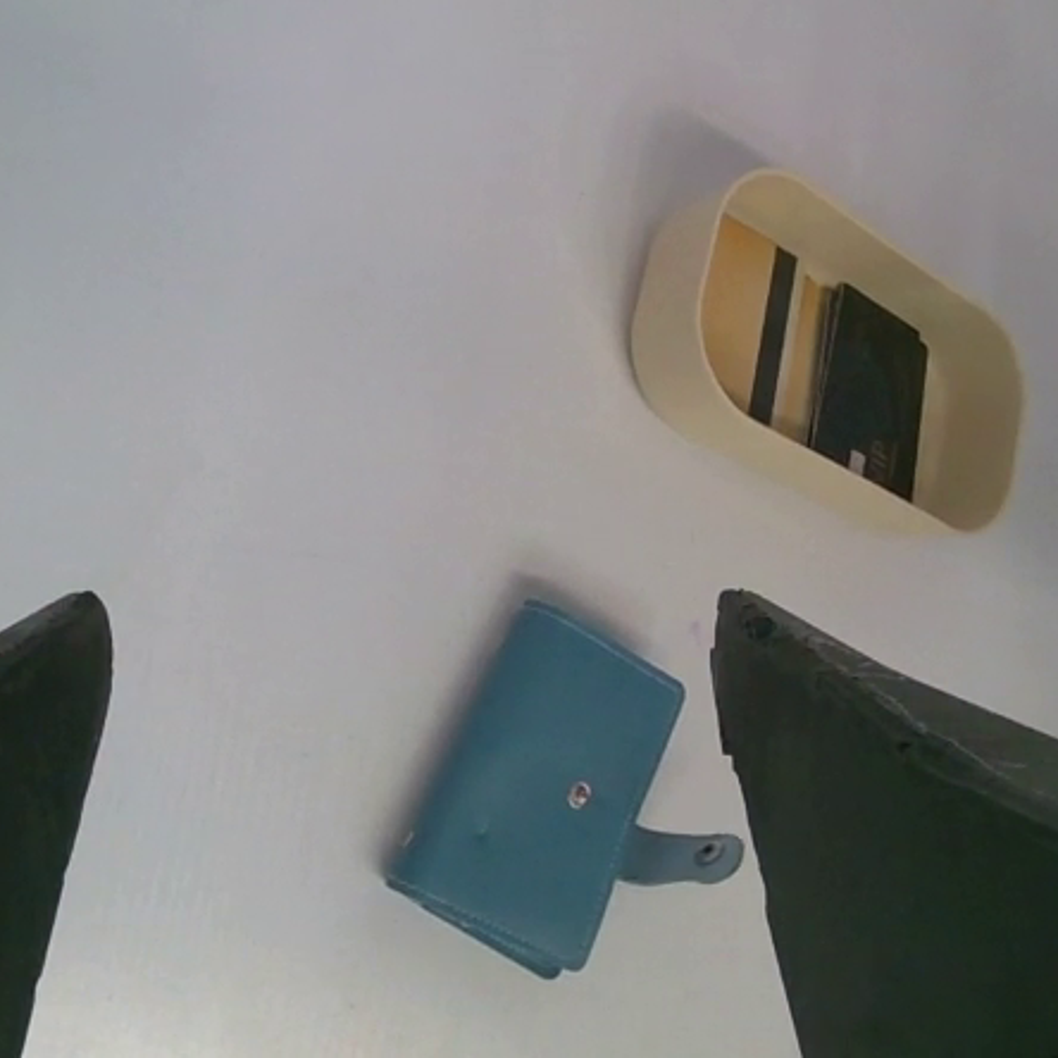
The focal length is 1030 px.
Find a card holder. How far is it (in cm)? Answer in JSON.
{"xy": [523, 842], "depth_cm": 33.7}
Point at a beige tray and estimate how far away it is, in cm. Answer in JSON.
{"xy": [973, 408], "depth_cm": 45.2}
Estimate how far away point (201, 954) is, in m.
0.30
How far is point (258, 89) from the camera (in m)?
0.33
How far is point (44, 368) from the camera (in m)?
0.29
